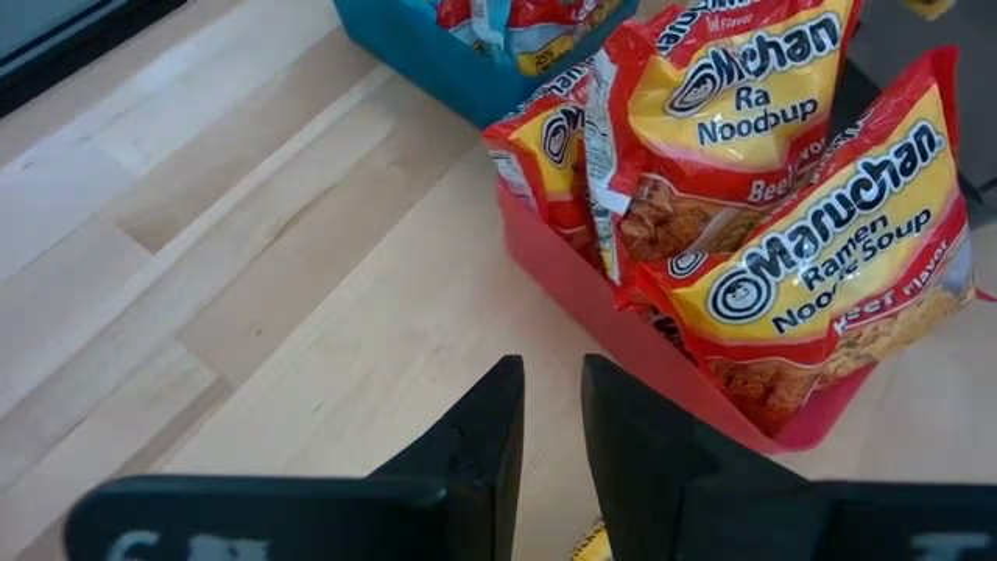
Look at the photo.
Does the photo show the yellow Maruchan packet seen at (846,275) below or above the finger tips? above
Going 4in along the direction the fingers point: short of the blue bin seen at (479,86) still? yes
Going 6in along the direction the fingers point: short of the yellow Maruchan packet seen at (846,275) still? no
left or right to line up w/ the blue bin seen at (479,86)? left
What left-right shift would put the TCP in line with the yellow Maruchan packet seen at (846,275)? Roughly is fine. right 11cm
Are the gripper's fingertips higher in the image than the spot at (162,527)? yes
